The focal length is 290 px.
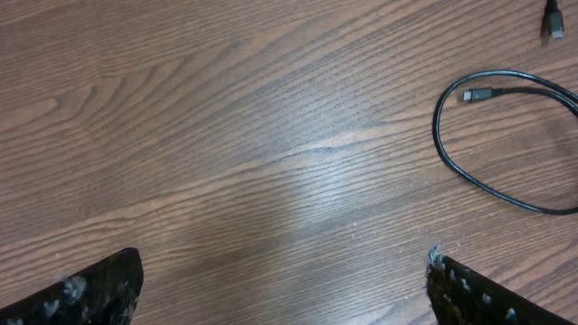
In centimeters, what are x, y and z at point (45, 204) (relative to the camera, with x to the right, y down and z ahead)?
(-22.8, 3.9, 27.1)

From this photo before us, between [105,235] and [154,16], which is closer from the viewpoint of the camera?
[105,235]

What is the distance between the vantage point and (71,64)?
0.285 m

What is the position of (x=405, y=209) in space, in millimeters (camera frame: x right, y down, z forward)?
(107, 44, 272)

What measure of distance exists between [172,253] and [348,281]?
16.2cm

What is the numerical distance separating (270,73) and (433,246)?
223 millimetres

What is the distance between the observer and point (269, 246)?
268 mm

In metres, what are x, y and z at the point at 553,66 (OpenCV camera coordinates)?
(0.260, -0.095, 0.287)

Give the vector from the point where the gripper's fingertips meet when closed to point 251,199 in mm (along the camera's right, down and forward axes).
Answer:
(-35, 0, 177)

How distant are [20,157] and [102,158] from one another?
0.078m

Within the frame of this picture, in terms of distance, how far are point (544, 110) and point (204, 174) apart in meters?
0.333

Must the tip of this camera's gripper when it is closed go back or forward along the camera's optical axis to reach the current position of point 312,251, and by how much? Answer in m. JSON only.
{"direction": "forward", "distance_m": 0.172}

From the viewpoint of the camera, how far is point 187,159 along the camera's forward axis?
0.276 meters

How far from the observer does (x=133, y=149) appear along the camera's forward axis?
27.6 cm

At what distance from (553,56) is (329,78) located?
8.81 inches

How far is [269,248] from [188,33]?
0.223 metres

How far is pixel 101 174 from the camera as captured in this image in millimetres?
274

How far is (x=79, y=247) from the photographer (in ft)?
0.876

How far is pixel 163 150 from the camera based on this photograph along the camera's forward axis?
0.907ft

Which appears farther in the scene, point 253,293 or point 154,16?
point 154,16

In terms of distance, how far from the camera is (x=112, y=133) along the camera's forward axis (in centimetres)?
27.8

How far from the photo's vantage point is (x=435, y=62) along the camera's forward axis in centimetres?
28.7

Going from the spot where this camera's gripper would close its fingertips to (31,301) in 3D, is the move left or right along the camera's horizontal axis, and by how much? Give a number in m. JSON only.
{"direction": "left", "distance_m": 0.052}

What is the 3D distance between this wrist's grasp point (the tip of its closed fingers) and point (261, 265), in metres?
0.183
